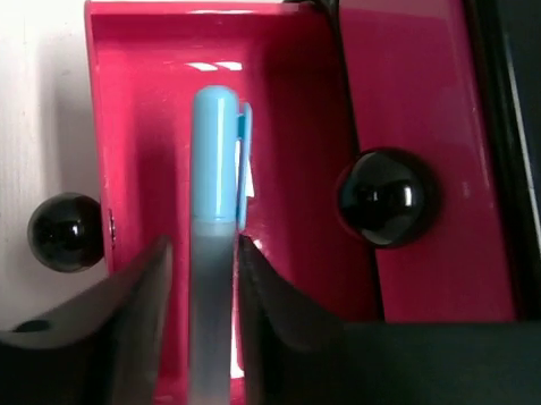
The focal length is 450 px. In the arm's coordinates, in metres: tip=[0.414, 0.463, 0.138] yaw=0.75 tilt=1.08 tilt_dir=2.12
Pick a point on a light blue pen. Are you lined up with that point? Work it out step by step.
Light blue pen: at (213, 144)
Spot straight below the gripper: (202, 245)
Offset right in the image ~ -0.004 m
Offset up in the image ~ 0.030 m
Image right, in the arm's axes = (cos(yaw), sin(yaw)) = (cos(0.75), sin(0.75)) = (0.732, 0.682)
Image up, in the arm's axes = (-sin(yaw), cos(yaw)) = (-0.682, 0.732)
Move = offset right * image right + offset up * image up = -0.004 * (0.732, 0.682) + 0.030 * (-0.682, 0.732) = (-0.023, 0.019) m
Goal = tip + move = (0.414, 0.463) + (-0.023, 0.019) = (0.391, 0.482) m
Length of the move = sqrt((-0.023)**2 + 0.019**2) = 0.030 m
Lined up (within 0.02 m)? 0.030 >= 0.02, so no
